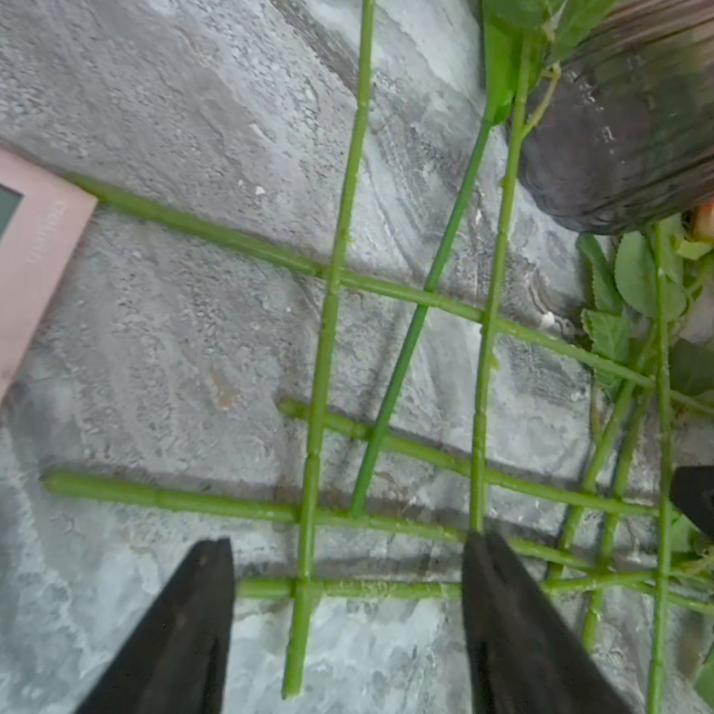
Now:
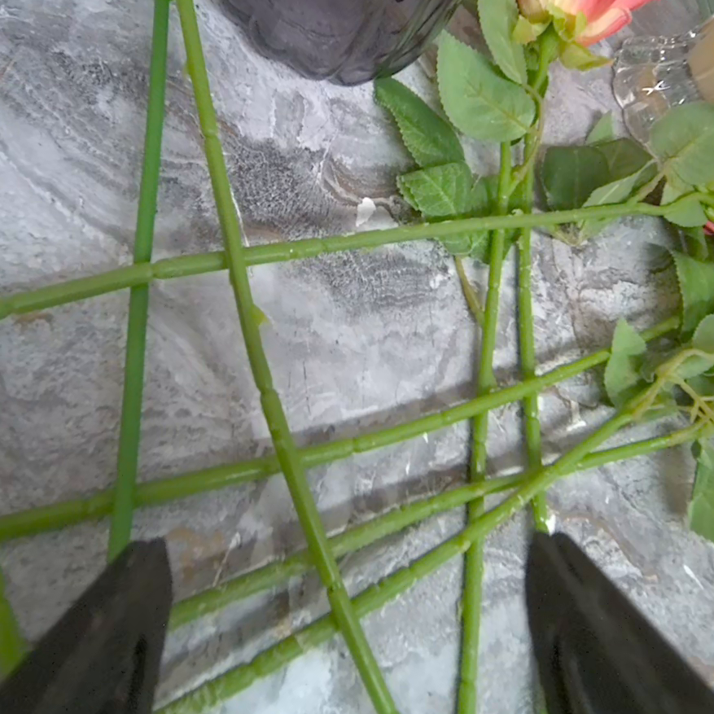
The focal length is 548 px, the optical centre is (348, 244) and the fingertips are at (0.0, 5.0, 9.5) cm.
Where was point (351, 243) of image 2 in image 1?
[536, 339]
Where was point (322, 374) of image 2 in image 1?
[491, 421]
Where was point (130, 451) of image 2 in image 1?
[387, 409]
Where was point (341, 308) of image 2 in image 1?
[514, 381]
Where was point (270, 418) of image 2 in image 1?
[475, 439]
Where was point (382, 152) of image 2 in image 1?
[569, 285]
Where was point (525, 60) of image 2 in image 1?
[683, 266]
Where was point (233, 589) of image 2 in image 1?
[406, 531]
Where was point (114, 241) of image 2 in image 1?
[406, 265]
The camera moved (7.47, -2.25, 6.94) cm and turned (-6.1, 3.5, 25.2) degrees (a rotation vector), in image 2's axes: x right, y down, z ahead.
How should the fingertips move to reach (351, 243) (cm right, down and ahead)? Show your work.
Match in image 1: (536, 339)
Lens distortion: small
With the camera's turn undone = (536, 339) rotated by (6.1, -3.5, -25.2) degrees = (509, 201)
Disparity in x = 509 - 351 = 158 px
Pixels from centre = 509 - 348 = 161 px
Depth = (focal length · move right - pixels from centre · move ahead) / disparity = (548 · 7.47 - 161 · 6.94) / 158 = (4093.56 - 1117.34) / 158 = 2976.22 / 158 = 18.8 cm
Right of the camera = (x - centre x) · depth / focal length = (351 - 348) · 18.8 / 548 = 0.1 cm
Down from the camera = (y - centre y) · depth / focal length = (243 - 244) · 18.8 / 548 = 0.0 cm
Offset = (right, down, depth) - fingertips = (0.1, 0.0, 18.8) - (0.0, 5.0, 9.5) = (0.1, -5.0, 9.3) cm
Between the fingers? no
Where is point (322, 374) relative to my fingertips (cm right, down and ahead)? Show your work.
Match in image 1: (491, 421)
Lens distortion: small
With the camera's turn undone = (491, 421) rotated by (6.1, -3.5, -25.2) degrees = (501, 291)
Disparity in x = 501 - 322 = 179 px
Pixels from centre = 501 - 348 = 153 px
Depth = (focal length · move right - pixels from centre · move ahead) / disparity = (548 · 7.47 - 153 · 6.94) / 179 = (4093.56 - 1061.82) / 179 = 3031.74 / 179 = 16.9 cm
Right of the camera ≈ -0.8 cm
Down from the camera ≈ 3.7 cm
Offset = (right, down, depth) - fingertips = (-0.8, 3.7, 16.9) - (0.0, 5.0, 9.5) = (-0.8, -1.3, 7.4) cm
Between the fingers? no
